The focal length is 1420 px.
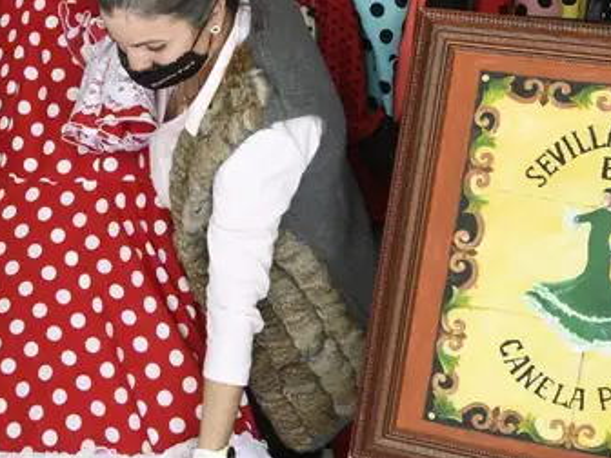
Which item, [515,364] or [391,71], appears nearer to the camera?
[515,364]

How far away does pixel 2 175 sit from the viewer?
2.38 m

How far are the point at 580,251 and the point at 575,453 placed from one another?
28 cm

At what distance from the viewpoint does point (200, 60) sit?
2.10m

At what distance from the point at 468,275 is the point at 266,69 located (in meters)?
0.42

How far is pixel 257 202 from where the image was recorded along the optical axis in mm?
2097

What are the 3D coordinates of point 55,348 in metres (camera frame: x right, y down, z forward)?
(-0.39, 0.19, 2.19)

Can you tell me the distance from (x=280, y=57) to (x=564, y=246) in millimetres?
493

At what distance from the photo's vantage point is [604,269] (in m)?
2.01

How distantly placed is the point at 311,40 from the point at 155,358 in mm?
550

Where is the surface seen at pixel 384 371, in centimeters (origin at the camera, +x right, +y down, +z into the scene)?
(11, 20, 209)

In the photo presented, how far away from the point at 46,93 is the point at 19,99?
0.18 feet

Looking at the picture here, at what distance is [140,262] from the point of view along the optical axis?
7.44 feet

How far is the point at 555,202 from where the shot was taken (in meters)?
2.04

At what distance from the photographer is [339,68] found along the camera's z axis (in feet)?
8.47

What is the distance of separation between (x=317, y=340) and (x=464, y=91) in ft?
1.56

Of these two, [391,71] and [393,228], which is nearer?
[393,228]

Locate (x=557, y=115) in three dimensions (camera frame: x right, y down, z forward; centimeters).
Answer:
(35, -16, 205)

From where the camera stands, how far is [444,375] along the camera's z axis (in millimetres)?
2071

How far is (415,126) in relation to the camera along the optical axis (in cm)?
210

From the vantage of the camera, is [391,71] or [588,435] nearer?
[588,435]
